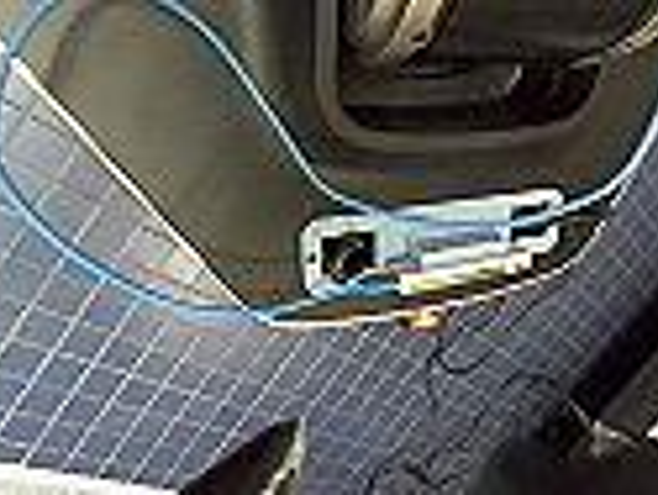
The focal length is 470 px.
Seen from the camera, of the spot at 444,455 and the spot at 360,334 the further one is the spot at 444,455.
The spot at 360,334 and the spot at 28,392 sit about 0.488 metres from each other.
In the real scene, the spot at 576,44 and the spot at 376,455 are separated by 0.910 metres, point to point.
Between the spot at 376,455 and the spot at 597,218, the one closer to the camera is the spot at 597,218.
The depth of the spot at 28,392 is 0.638 metres.
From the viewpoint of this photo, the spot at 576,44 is 0.254 metres away.
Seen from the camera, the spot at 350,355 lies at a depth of 0.832 metres.
